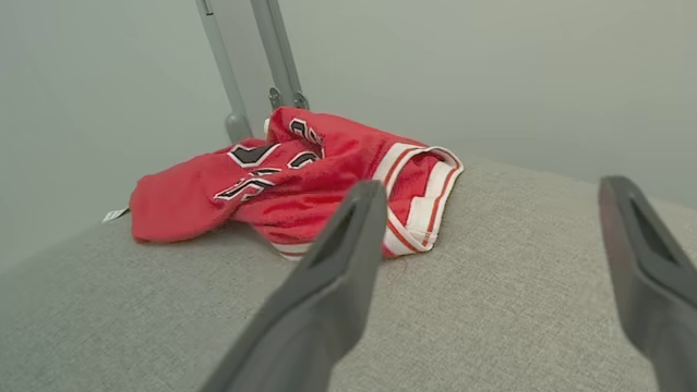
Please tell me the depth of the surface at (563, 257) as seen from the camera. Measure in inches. The depth is 12.5 inches.
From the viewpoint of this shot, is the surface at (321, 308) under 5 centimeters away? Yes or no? no
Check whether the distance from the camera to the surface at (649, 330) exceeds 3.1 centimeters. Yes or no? yes
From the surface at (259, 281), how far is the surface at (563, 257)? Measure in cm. Approximately 19.5 centimeters.
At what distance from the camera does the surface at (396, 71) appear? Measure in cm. The camera is 83.6 centimeters from the surface at (396, 71).
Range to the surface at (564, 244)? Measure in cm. The depth is 32.9 centimeters.
